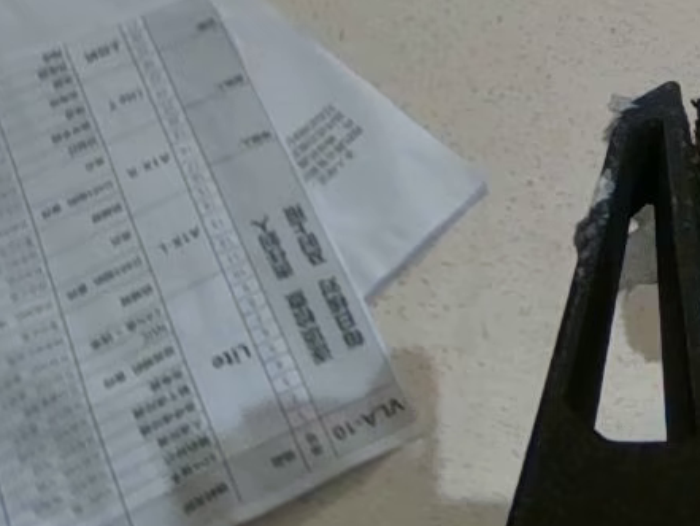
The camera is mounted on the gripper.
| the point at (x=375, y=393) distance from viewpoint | 47.4 centimetres |
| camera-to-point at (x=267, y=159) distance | 53.5 centimetres |
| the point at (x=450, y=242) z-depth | 50.0 centimetres |
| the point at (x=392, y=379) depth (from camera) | 47.6 centimetres |
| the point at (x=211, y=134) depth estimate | 54.9 centimetres |
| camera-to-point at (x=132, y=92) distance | 57.1 centimetres |
